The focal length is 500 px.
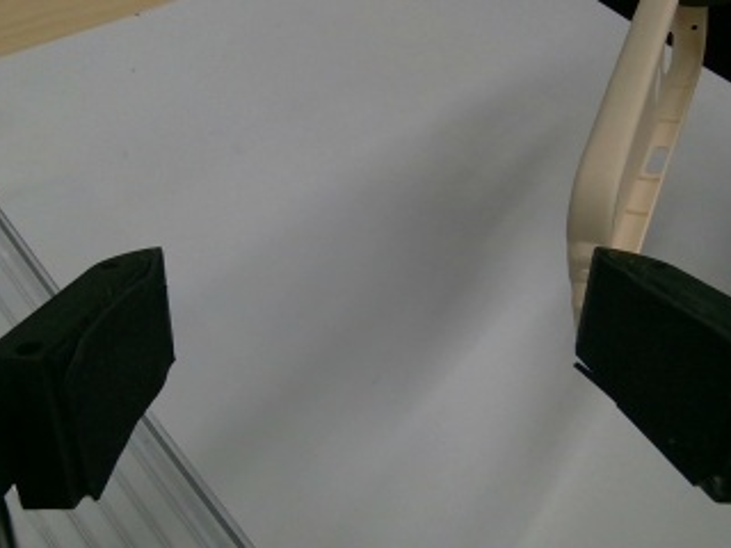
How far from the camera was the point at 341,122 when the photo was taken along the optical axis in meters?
0.332

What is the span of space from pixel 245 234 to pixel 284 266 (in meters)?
0.029

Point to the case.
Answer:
[636,147]

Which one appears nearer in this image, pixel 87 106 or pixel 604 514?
pixel 604 514

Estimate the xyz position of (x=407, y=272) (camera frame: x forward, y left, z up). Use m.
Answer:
(0.281, -0.023, 0.001)

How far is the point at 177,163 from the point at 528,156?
0.238m

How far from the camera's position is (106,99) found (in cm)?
29.6

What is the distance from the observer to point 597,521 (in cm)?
23.3

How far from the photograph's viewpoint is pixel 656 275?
86 mm

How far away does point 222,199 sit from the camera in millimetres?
278

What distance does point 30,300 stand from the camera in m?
0.223

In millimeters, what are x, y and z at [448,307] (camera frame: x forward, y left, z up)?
(275, -45, -18)

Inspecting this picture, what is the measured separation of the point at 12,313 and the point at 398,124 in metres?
0.253

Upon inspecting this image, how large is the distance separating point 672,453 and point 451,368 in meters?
0.178

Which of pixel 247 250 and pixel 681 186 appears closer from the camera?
pixel 247 250

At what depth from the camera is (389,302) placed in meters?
0.268

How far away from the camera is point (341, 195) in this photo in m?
0.299

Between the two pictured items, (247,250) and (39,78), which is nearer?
(247,250)
